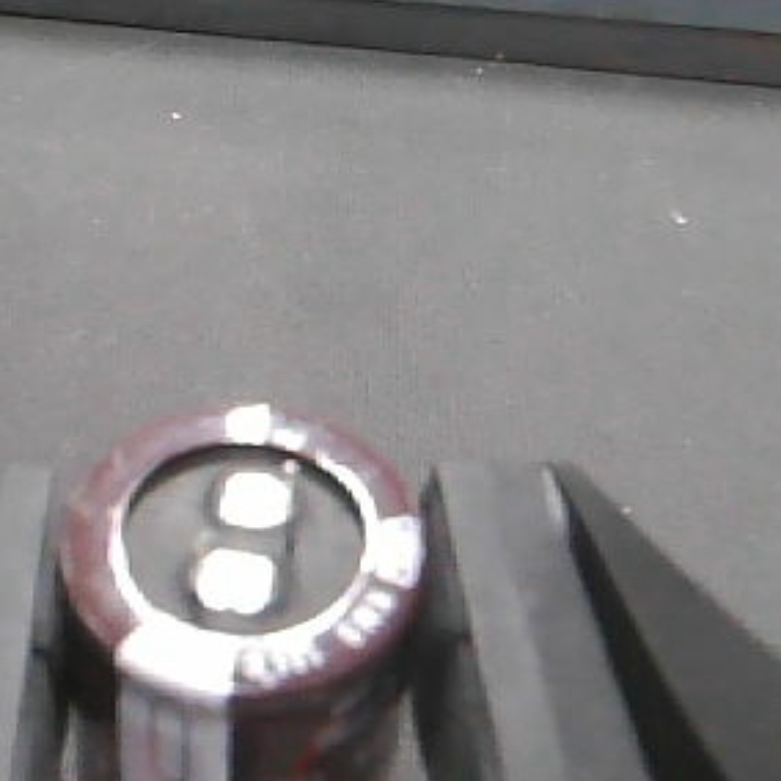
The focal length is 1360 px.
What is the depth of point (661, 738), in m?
0.080
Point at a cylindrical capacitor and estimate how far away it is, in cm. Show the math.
Location: (246, 543)
Opposite edges: (72, 651), (402, 651)
Apparent span = 402 - 72 = 330 px
Actual span: about 2.3 cm
Distance from the camera = focal length * actual span / apparent span = 1360 * 2.3 / 330 = 9.5 cm
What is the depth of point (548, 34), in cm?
90.4
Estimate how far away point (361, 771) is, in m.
0.102
